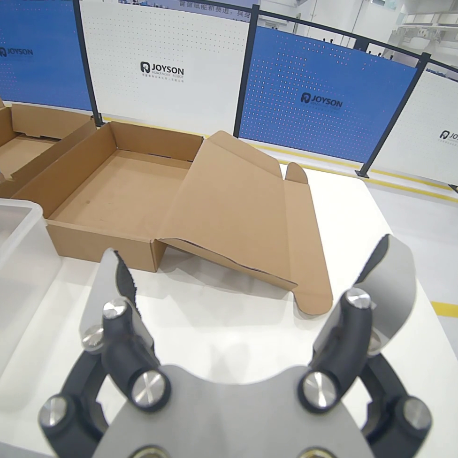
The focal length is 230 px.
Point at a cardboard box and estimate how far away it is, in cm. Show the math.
Location: (133, 190)
Edge pixels: (45, 170), (319, 235)
Span in pixels = sqrt((319 - 45)^2 + (235 - 170)^2) = 282 px
Real span: about 48.1 cm
Depth = focal length * real span / span in pixels = 230 * 48.1 / 282 = 39.2 cm
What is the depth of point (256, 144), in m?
2.441
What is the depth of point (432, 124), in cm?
204.4
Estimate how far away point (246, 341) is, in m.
0.275
